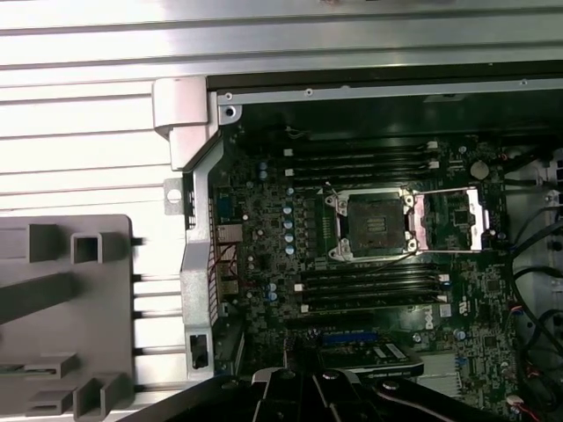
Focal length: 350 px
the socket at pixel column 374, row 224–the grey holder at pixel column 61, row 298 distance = 333 mm
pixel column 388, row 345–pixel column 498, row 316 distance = 134 mm
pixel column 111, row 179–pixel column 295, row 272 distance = 224 mm
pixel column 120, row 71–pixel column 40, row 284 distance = 236 mm
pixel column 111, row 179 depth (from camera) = 380 mm
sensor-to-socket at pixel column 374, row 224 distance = 362 mm
